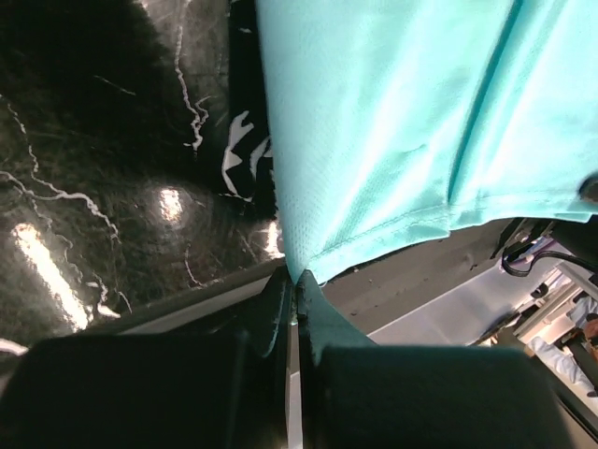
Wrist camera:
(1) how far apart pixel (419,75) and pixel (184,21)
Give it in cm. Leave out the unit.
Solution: 9.1
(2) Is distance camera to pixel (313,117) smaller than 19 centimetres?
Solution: yes
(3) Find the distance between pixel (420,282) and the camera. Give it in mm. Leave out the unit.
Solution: 323
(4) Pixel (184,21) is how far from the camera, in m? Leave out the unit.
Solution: 0.092
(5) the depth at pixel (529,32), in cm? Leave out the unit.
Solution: 15.1
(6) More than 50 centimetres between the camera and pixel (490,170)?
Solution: no
